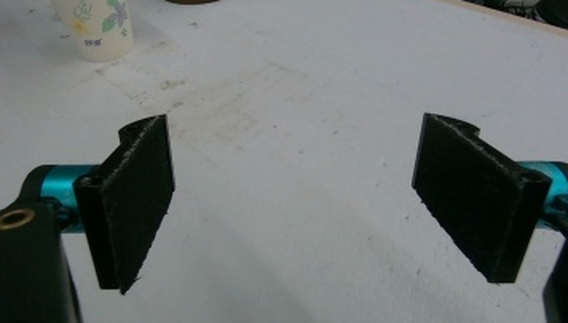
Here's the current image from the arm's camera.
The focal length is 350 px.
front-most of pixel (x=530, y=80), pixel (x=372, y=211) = Pixel (x=372, y=211).
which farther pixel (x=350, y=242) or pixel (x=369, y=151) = Pixel (x=369, y=151).
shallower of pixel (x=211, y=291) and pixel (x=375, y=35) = Pixel (x=211, y=291).
